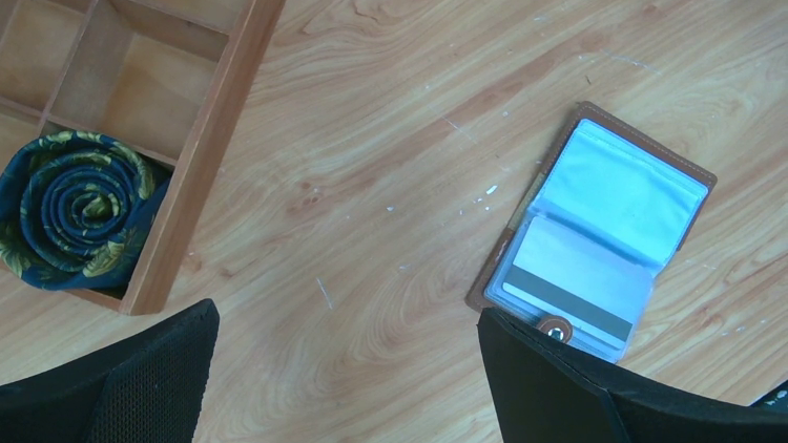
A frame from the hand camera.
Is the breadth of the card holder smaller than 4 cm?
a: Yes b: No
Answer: b
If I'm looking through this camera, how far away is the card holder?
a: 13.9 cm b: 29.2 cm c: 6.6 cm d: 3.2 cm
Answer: b
